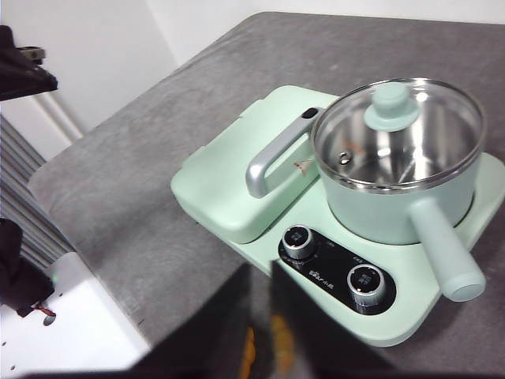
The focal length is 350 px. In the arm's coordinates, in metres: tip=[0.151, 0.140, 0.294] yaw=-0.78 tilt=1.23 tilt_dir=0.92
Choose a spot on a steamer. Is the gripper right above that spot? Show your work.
Steamer: at (394, 190)
Where the gripper would land: below the image
Error right in the image ~ 0.076 m
Error up in the image ~ 0.154 m
Image right, in the arm's axes = (cos(yaw), sin(yaw)) = (cos(-0.78), sin(-0.78)) = (0.711, -0.703)
Image up, in the arm's axes = (-sin(yaw), cos(yaw)) = (0.703, 0.711)
Move = error right * image right + error up * image up = 0.076 * (0.711, -0.703) + 0.154 * (0.703, 0.711) = (0.162, 0.056) m
Target = tip + move = (0.151, 0.140) + (0.162, 0.056) = (0.313, 0.196) m
Length of the move = sqrt(0.162**2 + 0.056**2) = 0.171 m
Lined up (within 0.02 m)? 0.171 >= 0.02, so no
